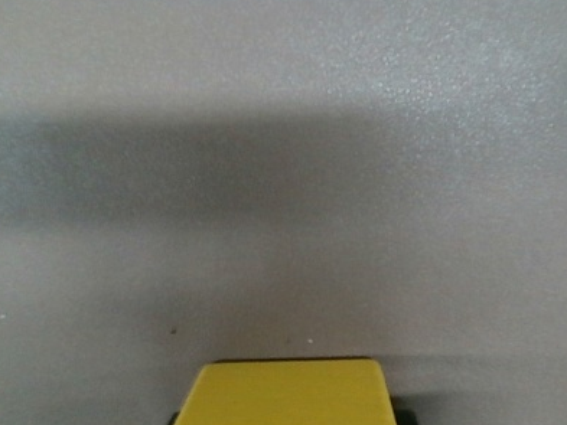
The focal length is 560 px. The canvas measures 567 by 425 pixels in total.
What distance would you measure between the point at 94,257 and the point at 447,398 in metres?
0.10

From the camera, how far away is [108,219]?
15.2cm

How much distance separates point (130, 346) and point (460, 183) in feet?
0.33

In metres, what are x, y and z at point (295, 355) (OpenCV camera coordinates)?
(0.003, 0.040, 0.155)

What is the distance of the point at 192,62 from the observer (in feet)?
0.47

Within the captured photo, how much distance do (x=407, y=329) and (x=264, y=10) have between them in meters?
0.09

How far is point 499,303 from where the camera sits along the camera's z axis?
0.487 ft

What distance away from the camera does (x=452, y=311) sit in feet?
0.49

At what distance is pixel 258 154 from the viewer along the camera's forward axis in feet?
0.48

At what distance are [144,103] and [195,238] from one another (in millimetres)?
37

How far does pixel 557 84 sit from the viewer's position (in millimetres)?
139

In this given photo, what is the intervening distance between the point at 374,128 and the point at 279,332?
2.39 inches

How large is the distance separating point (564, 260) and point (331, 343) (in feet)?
0.22

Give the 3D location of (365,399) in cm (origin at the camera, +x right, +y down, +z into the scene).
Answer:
(1.9, 4.4, 12.8)

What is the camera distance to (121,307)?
0.510ft

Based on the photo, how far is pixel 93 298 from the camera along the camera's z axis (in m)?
0.16

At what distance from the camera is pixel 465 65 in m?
0.14

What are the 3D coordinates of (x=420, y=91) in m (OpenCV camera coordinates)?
(0.035, -0.031, 0.142)
